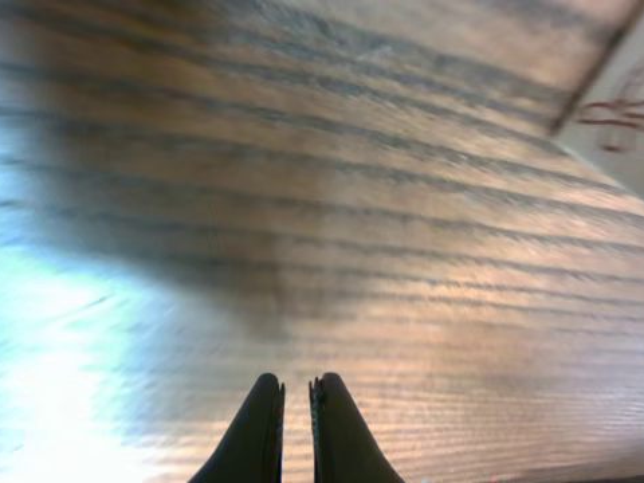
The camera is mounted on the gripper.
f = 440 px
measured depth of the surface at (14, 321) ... 0.079 m
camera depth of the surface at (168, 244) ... 0.078 m
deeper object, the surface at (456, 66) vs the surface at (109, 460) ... the surface at (109, 460)
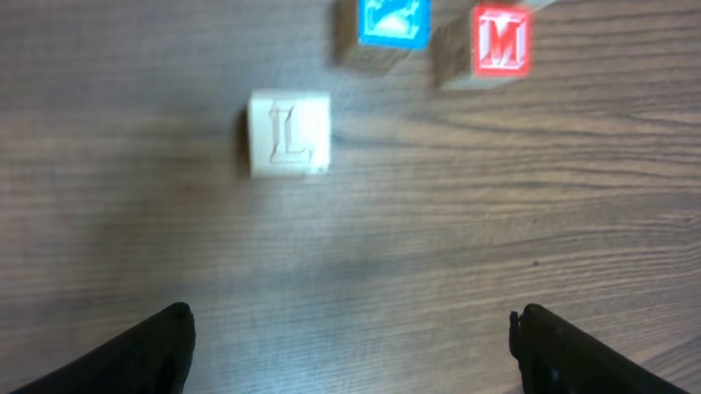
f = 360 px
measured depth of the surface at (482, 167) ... 0.196 m
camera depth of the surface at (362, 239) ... 0.180 m
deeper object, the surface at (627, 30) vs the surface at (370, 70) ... the surface at (627, 30)
